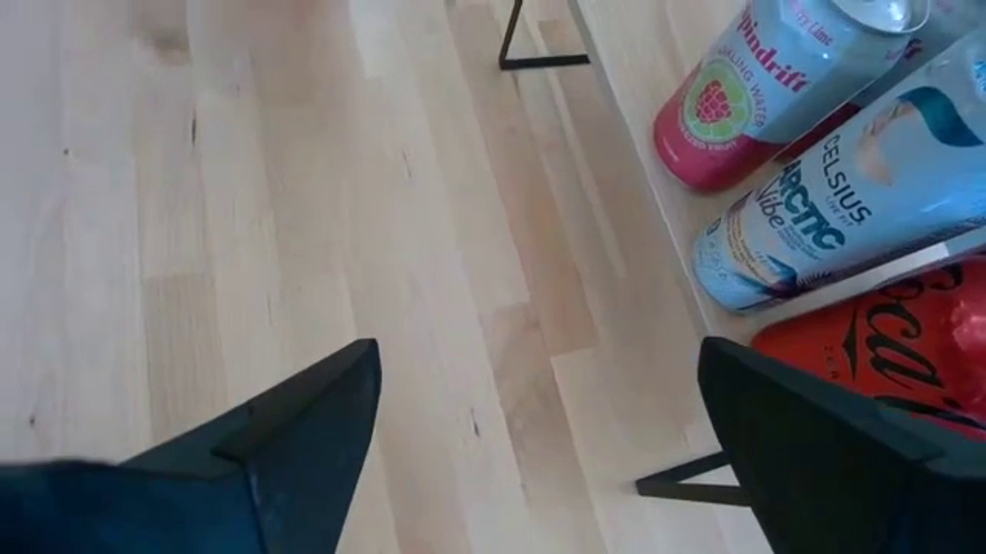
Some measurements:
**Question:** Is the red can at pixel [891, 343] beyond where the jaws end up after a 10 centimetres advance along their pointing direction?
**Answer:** nope

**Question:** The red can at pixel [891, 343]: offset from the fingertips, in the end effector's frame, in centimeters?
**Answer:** The gripper should go 13.7 centimetres to the right, 3.2 centimetres down and 6.8 centimetres forward.

